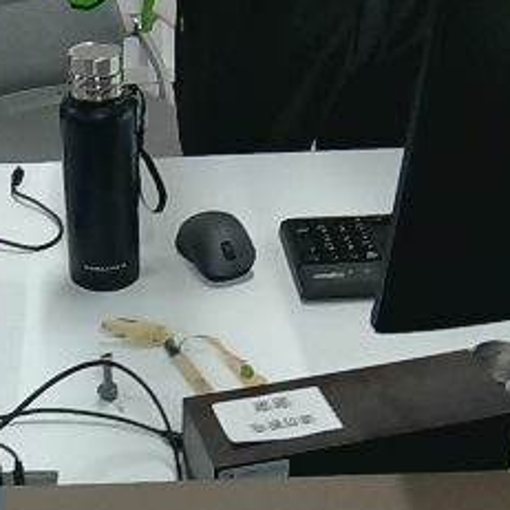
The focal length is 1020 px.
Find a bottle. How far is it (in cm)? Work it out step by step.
Location: (102, 168)
Opposite edges: (105, 46), (119, 288)
Size in the image = √((119 − 105)² + (288 − 46)²) = 242 px
True size ≈ 22.8 cm
Distance = focal length × true size ÷ size in the image = 1020 × 22.8 ÷ 242 = 96.1 cm
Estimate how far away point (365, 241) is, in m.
1.015
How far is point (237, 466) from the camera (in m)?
0.682
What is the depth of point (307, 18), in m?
1.234
